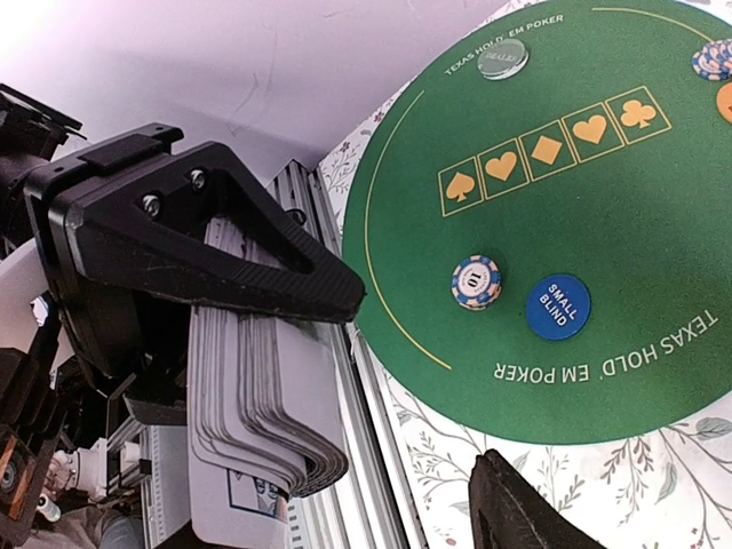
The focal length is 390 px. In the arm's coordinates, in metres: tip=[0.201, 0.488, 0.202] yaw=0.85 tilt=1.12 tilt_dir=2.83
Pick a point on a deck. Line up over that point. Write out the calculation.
Deck: at (263, 412)
Where the gripper would land: (373, 471)
Offset right in the picture ≈ -0.001 m
Offset up in the picture ≈ 0.011 m
Picture right, in the arm's axes = (cos(yaw), sin(yaw)) = (cos(0.85), sin(0.85)) = (0.660, 0.751)
Picture up, in the arm's axes = (-sin(yaw), cos(yaw)) = (-0.751, 0.660)
Move = offset right × picture right + offset up × picture up = -0.001 × (0.660, 0.751) + 0.011 × (-0.751, 0.660) = (-0.009, 0.007) m
New position = tip + move = (0.201, 0.488) + (-0.009, 0.007) = (0.192, 0.495) m
Distance to move = √((-0.009)² + 0.007²) = 0.011 m
Already lined up (within 0.02 m)? 0.011 < 0.02, so yes
